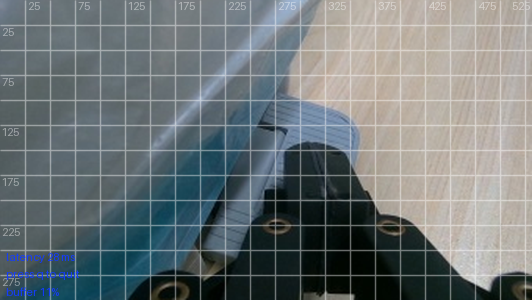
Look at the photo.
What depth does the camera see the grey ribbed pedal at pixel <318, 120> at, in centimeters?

Approximately 11.8 cm.

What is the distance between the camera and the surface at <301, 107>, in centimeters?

Looks like 12.4 cm.

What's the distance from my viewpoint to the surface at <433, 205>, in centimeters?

Around 12.0 cm.

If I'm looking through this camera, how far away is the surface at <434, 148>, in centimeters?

The camera is 13.5 cm from the surface at <434, 148>.

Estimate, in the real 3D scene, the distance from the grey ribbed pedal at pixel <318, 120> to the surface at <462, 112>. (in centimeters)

About 7.3 cm, straight-line.

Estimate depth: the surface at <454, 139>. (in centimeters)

Approximately 13.6 cm.

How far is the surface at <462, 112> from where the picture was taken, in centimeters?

The camera is 14.5 cm from the surface at <462, 112>.

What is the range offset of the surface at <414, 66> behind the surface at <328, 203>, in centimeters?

Roughly 9.0 cm farther from the camera.

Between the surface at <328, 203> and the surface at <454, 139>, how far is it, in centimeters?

approx 8.9 cm

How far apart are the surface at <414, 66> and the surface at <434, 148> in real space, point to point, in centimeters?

It comes to 5.1 cm.

